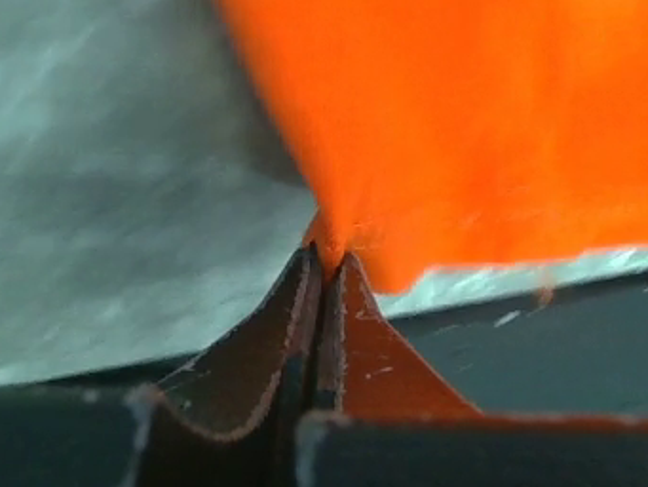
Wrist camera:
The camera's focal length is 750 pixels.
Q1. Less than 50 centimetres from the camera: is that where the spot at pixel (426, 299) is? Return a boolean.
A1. True

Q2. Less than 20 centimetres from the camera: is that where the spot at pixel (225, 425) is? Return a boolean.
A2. True

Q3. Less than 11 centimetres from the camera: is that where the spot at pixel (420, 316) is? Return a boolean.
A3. False

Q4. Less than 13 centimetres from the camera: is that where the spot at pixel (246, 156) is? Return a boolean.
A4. False

